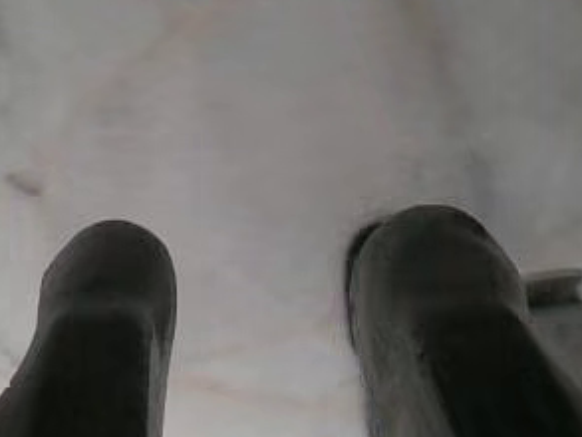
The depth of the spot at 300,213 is 24.1 inches.
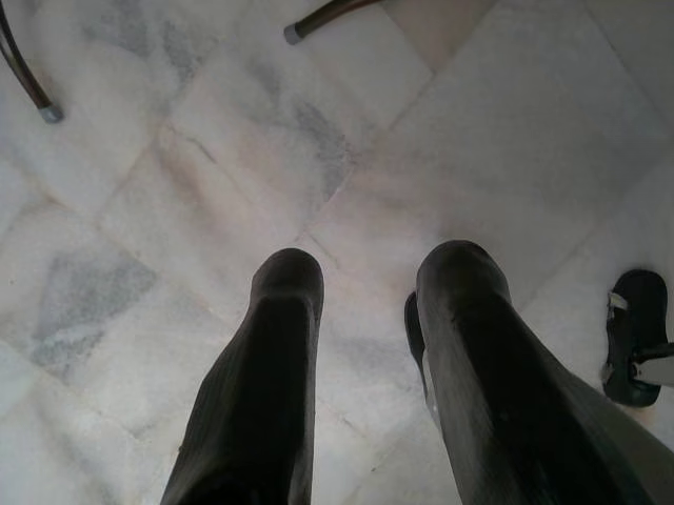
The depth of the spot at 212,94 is 24.5 inches.
